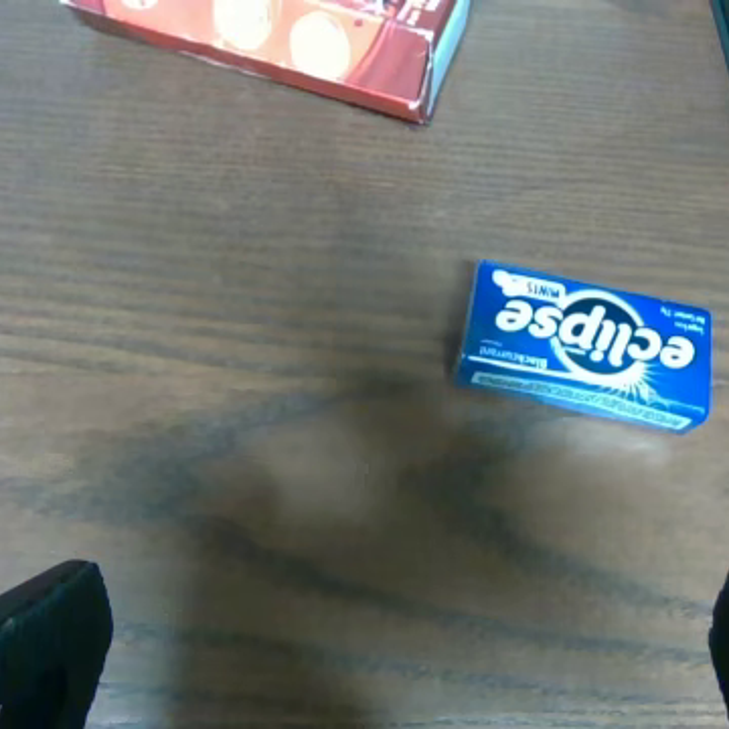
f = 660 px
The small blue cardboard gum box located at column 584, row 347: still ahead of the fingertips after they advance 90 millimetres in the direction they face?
yes
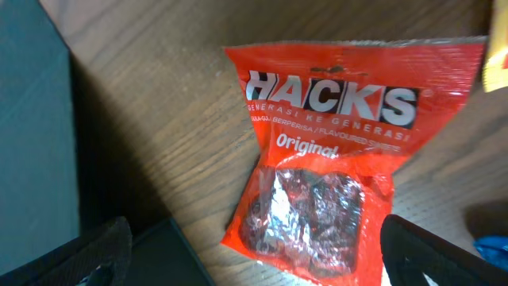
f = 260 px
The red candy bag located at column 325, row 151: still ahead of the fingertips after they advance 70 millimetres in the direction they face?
no
